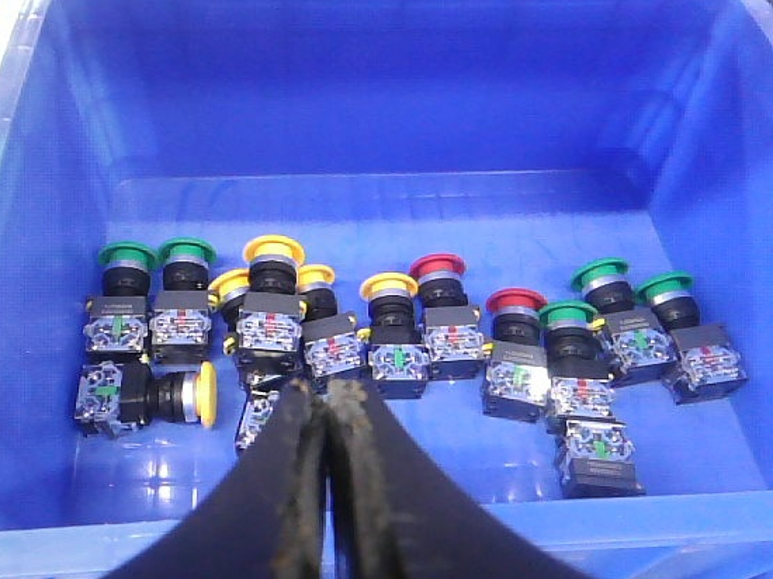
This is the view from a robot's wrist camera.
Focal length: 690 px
required lateral move for the blue crate at (0,233): left
tool tip to the blue crate at (0,233) along axis (inches): 7.7
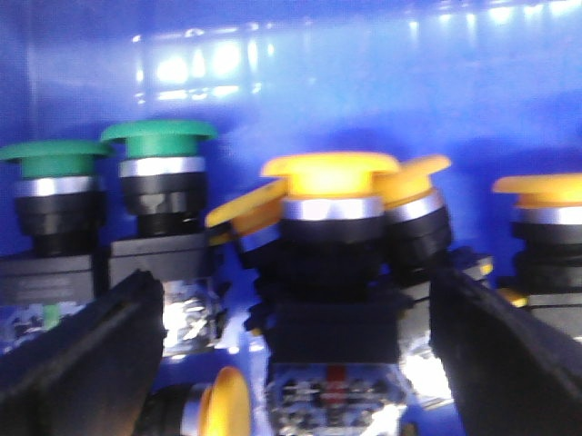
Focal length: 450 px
required lateral move for the yellow button at (328,177): right
tool tip to the yellow button at (328,177) along axis (inches): 0.5
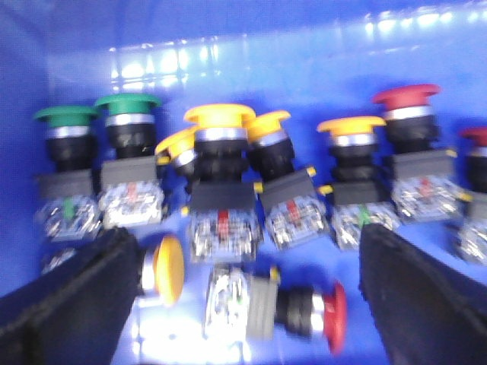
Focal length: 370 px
required lateral move for the yellow button at (164,270): left
tool tip to the yellow button at (164,270) along axis (inches): 3.0
